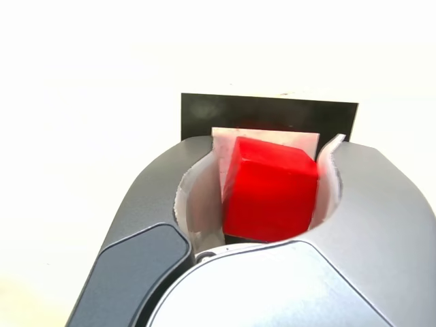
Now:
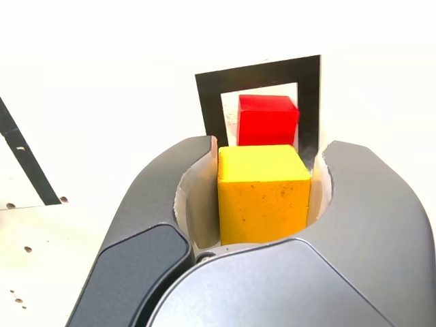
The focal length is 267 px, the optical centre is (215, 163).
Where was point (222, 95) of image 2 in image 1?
[214, 129]
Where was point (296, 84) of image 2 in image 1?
[317, 136]
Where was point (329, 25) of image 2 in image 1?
[378, 68]
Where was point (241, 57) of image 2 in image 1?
[252, 84]
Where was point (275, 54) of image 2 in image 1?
[299, 89]
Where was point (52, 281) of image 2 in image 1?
out of view
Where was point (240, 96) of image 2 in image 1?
[240, 137]
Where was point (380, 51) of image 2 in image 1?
[435, 116]
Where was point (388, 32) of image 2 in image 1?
out of view
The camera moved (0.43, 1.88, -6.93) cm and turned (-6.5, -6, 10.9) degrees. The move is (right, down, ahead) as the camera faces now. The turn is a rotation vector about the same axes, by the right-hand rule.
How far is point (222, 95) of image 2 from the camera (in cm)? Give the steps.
Same point in image 1: (214, 129)
Lens distortion: small
Corrected for the turn = (214, 129) rotated by (6.5, 6, -10.9) degrees = (233, 96)
Shift in x = 233 - 222 = 11 px
Pixels from centre = 233 - 215 = 18 px
Depth = (focal length * move right - pixels from centre * move ahead) / shift = (267 * 0.43 - 18 * (-6.93)) / 11 = (114.81 - (-124.74)) / 11 = 239.55 / 11 = 21.8 cm
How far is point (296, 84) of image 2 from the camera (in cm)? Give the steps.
Same point in image 1: (317, 136)
Lens distortion: small
Corrected for the turn = (317, 136) rotated by (6.5, 6, -10.9) degrees = (343, 80)
Shift in x = 343 - 296 = 47 px
Pixels from centre = 343 - 215 = 128 px
Depth = (focal length * move right - pixels from centre * move ahead) / shift = (267 * 0.43 - 128 * (-6.93)) / 47 = (114.81 - (-887.04)) / 47 = 1001.85 / 47 = 21.3 cm
